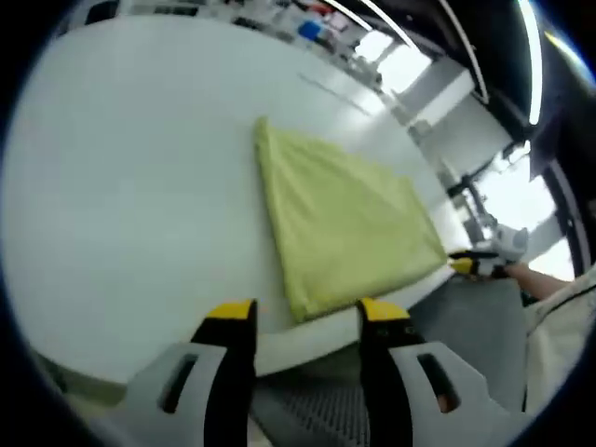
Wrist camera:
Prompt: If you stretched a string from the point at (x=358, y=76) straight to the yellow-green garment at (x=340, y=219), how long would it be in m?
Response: 2.573 m

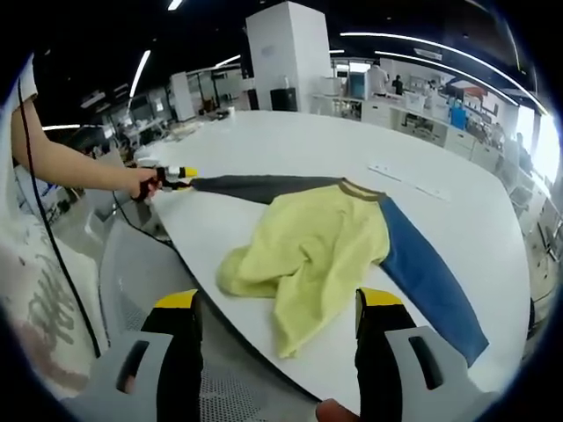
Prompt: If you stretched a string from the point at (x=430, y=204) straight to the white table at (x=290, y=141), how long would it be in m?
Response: 0.617 m

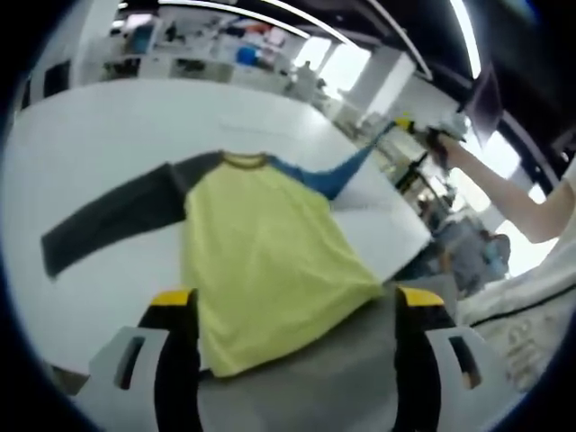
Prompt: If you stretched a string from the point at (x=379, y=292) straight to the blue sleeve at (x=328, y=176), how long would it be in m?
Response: 0.322 m

